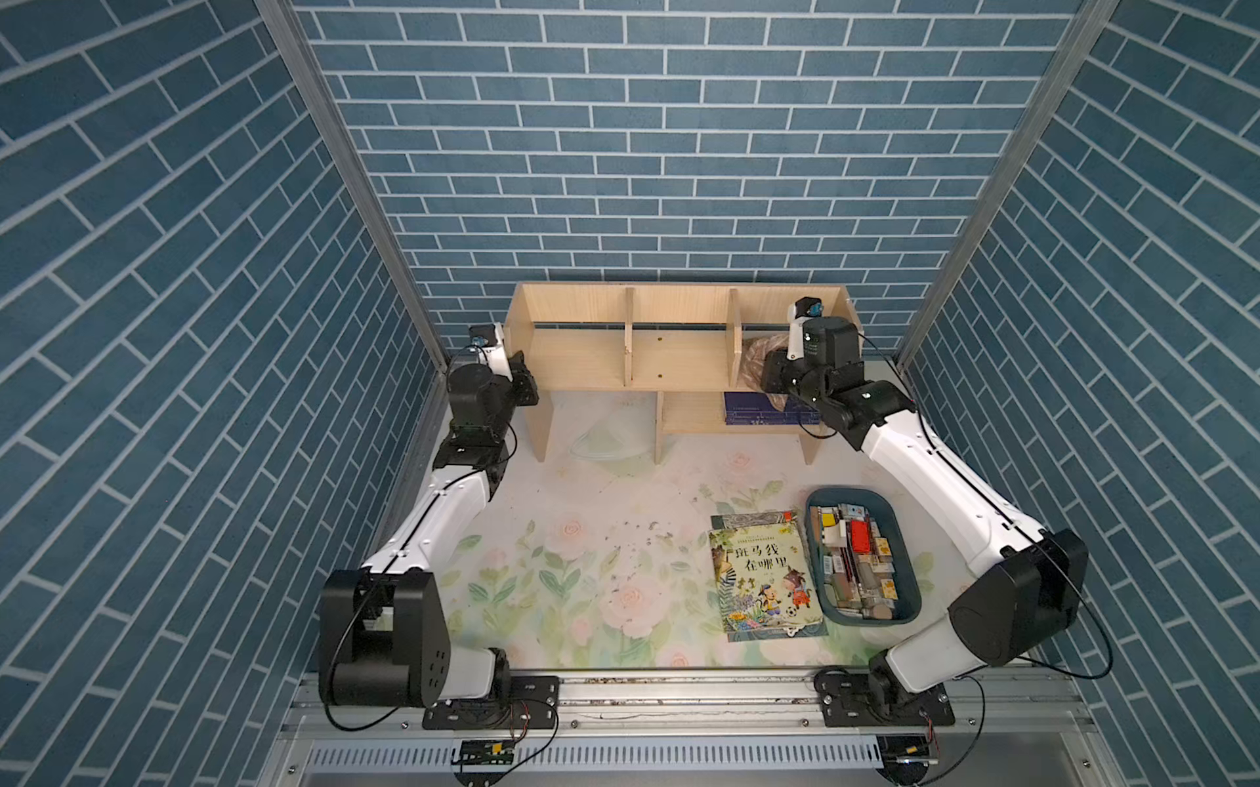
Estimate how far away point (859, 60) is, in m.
0.768
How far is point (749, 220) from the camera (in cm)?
97.9
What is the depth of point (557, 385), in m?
0.849
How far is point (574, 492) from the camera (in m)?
0.997
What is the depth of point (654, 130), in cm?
84.5
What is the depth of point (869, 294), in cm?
111.7
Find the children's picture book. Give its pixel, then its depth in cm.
(767, 586), 86.0 cm
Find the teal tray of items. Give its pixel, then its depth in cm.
(865, 572), 86.1 cm
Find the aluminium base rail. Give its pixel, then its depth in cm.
(1048, 694), 77.4 cm
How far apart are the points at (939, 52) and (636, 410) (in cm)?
84.3
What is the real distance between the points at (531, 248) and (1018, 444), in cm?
102.0
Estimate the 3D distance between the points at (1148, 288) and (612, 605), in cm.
92.0
